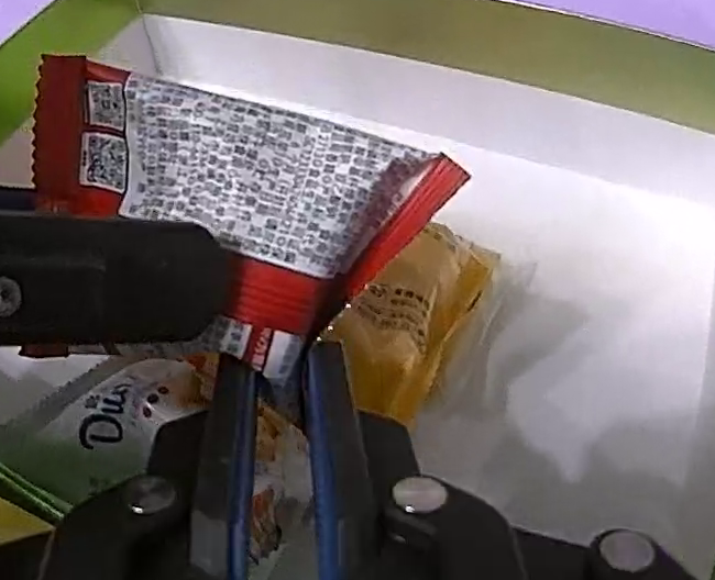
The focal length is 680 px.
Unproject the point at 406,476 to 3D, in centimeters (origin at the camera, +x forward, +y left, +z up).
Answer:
(9.3, -0.7, -2.6)

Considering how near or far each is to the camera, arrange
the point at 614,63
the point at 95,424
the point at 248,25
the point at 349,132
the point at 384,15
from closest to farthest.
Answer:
the point at 349,132
the point at 95,424
the point at 614,63
the point at 384,15
the point at 248,25

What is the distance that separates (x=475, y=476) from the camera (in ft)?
0.62

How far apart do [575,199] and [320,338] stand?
0.16 meters

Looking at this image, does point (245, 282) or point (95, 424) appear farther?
point (95, 424)

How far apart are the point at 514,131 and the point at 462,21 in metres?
0.05

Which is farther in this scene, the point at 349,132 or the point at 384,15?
the point at 384,15

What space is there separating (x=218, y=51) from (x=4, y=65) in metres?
0.10

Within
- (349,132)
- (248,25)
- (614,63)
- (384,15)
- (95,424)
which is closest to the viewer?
(349,132)

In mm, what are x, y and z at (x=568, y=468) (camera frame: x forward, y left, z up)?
(190, -63, -54)

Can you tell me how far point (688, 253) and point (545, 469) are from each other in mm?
102

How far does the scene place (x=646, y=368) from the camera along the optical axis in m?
0.21

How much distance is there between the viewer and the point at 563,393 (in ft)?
0.67

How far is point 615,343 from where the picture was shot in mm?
212

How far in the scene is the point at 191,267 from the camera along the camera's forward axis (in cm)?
9.8

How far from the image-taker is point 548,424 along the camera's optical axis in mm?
199

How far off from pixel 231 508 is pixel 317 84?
0.22 m

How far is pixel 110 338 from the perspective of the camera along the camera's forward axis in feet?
0.29

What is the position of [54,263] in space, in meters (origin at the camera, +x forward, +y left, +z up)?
(0.079, 0.038, 0.003)

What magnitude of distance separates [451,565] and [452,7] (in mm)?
195

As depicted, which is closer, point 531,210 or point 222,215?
point 222,215

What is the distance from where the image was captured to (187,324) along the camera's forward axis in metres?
0.10

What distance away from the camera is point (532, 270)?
0.759 feet
